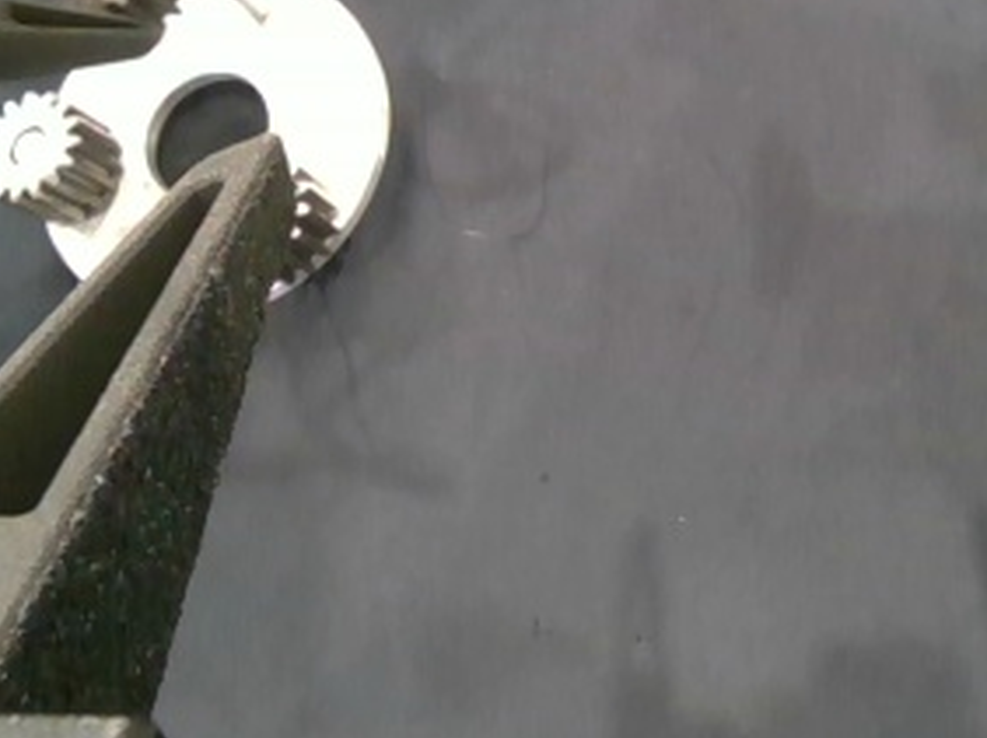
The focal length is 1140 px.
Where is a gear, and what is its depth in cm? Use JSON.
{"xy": [43, 162], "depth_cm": 40.2}
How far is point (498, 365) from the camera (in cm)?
38.2
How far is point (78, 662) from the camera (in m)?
0.075
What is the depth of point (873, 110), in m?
0.385
